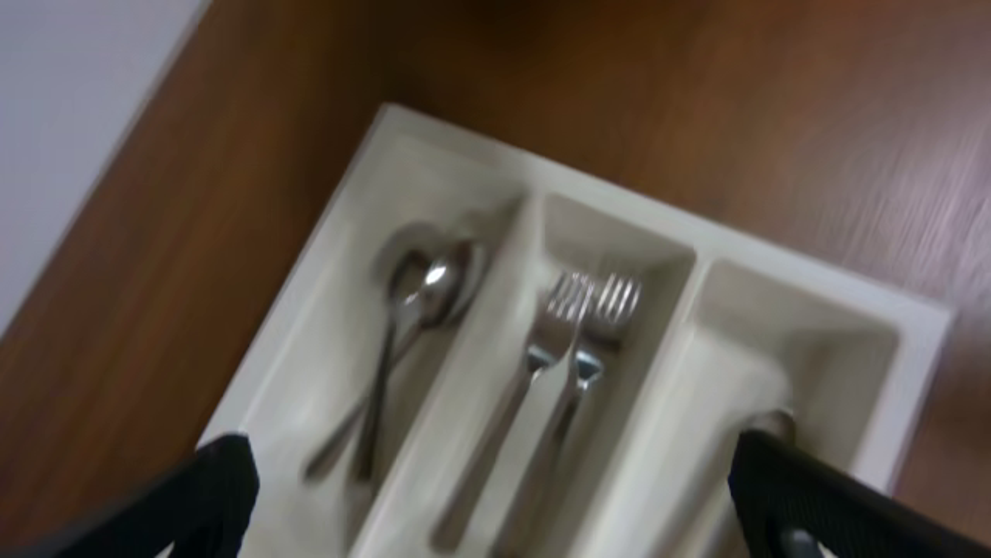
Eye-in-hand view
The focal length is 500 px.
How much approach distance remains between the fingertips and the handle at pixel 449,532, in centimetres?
13.9
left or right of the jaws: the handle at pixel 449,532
left
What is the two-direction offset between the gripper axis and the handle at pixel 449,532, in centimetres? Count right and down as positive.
-2.9, 20.5
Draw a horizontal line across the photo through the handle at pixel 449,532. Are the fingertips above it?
yes
